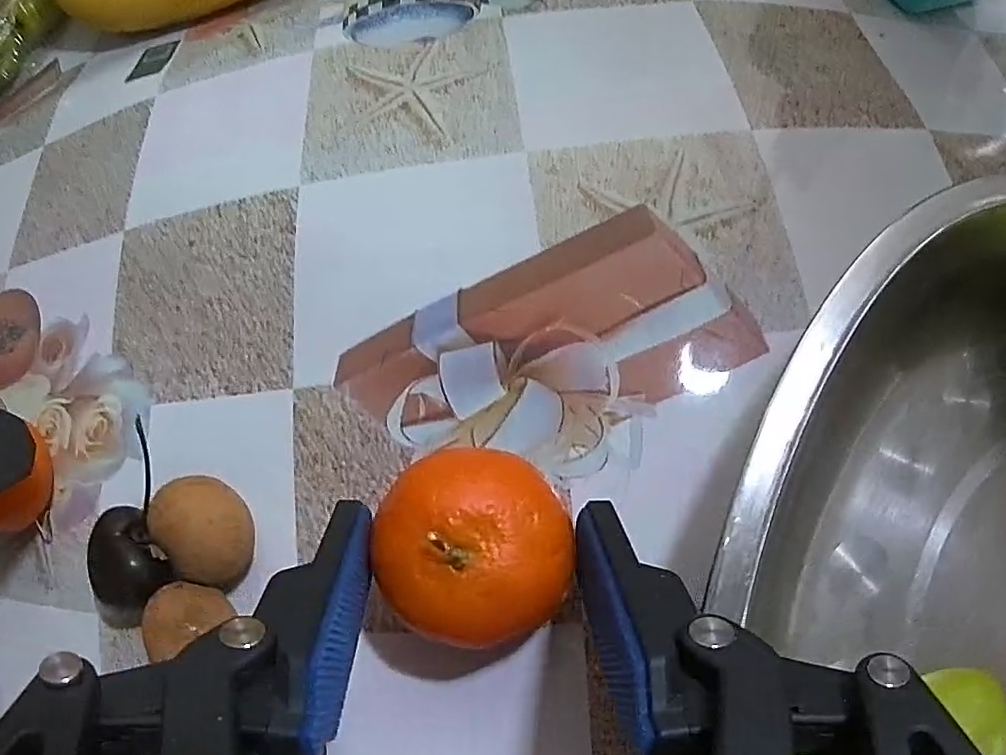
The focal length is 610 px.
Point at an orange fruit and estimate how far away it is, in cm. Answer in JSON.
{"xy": [473, 546], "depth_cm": 10.3}
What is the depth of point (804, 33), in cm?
16.6
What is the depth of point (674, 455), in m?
0.133
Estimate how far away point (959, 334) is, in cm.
12.3
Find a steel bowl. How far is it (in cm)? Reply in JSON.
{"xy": [923, 510], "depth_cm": 11.7}
